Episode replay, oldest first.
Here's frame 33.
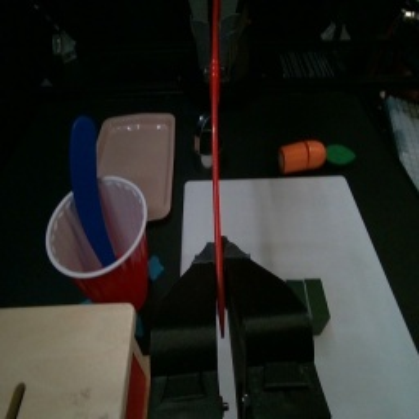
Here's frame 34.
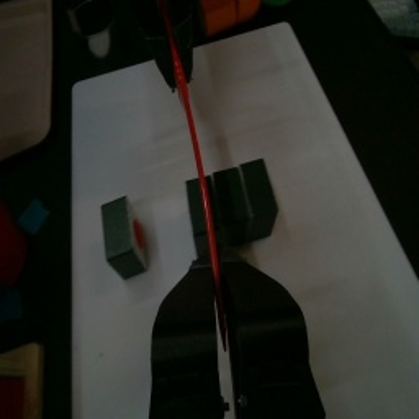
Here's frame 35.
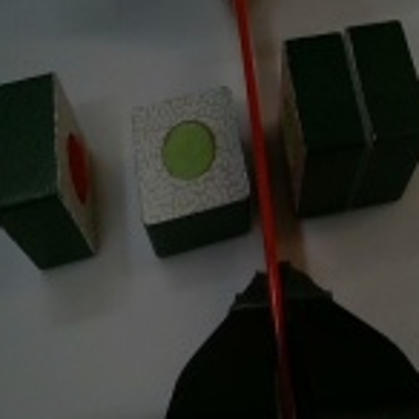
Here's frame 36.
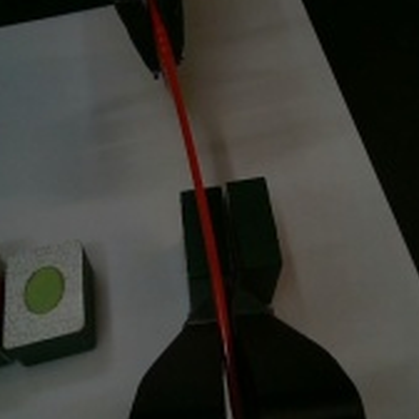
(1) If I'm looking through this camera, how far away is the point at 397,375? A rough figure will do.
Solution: 0.17 m
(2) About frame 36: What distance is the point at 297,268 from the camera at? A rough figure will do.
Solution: 0.19 m
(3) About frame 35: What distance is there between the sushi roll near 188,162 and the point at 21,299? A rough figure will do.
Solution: 0.07 m
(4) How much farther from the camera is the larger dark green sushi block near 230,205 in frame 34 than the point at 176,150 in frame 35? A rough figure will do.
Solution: 0.04 m
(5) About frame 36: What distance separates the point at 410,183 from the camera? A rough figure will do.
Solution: 0.21 m
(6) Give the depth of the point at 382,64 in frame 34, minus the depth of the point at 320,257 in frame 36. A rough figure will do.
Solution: 0.08 m
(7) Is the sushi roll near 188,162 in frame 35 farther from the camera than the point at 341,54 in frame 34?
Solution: No
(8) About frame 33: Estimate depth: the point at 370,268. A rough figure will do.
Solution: 0.32 m
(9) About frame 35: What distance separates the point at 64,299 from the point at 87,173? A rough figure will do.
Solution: 0.03 m
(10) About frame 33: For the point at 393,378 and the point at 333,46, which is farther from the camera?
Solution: The point at 333,46
